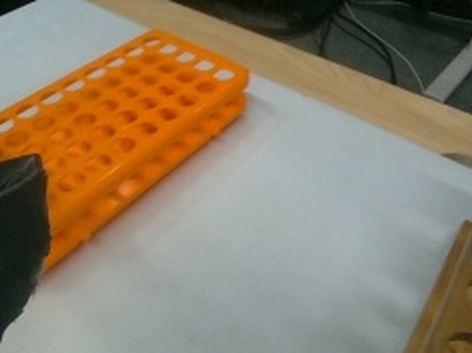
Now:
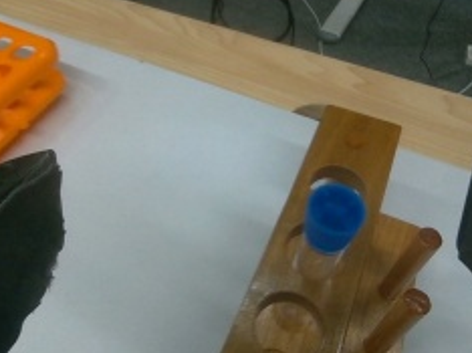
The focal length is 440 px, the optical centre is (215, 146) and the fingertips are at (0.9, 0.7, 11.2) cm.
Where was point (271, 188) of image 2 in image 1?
[429, 218]
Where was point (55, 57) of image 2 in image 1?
[247, 82]
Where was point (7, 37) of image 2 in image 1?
[207, 61]
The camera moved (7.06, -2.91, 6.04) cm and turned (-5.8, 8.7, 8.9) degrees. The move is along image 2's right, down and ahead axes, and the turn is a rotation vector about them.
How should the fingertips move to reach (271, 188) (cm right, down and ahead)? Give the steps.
Match in image 1: (429, 218)
Lens distortion: small
Without the rotation = (429, 218) rotated by (5.8, -8.7, -8.9) degrees = (355, 143)
Parallax in x = 355 − 271 = 84 px
Pixels from centre = 355 − 215 = 140 px
Depth = (focal length × move right − pixels from centre × move ahead) / parallax = (440 × 7.06 − 140 × 6.04) / 84 = (3106.4 − 845.6) / 84 = 2260.8 / 84 = 26.9 cm
Right of the camera = (x − centre x) × depth / focal length = (271 − 215) × 26.9 / 440 = 3.4 cm
Down from the camera = (y − centre y) × depth / focal length = (188 − 146) × 26.9 / 440 = 2.6 cm
From the fingertips = (right, down, depth) − fingertips = (3.4, 2.6, 26.9) − (0.9, 0.7, 11.2) = (2.5, 1.9, 15.7) cm
Between the fingers? no
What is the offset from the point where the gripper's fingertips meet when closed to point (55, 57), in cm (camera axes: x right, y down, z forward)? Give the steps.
Match in image 1: (247, 82)
Lens distortion: small
Without the rotation = (247, 82) rotated by (5.8, -8.7, -8.9) degrees = (166, 37)
Parallax in x = 166 − 55 = 111 px
Pixels from centre = 166 − 215 = -49 px
Depth = (focal length × move right − pixels from centre × move ahead) / parallax = (440 × 7.06 − (-49) × 6.04) / 111 = (3106.4 − (-295.96)) / 111 = 3402.36 / 111 = 30.7 cm
Right of the camera = (x − centre x) × depth / focal length = (55 − 215) × 30.7 / 440 = -11.2 cm
Down from the camera = (y − centre y) × depth / focal length = (57 − 146) × 30.7 / 440 = -6.2 cm
From the fingertips = (right, down, depth) − fingertips = (-11.2, -6.2, 30.7) − (0.9, 0.7, 11.2) = (-12.1, -6.9, 19.5) cm
Between the fingers? no
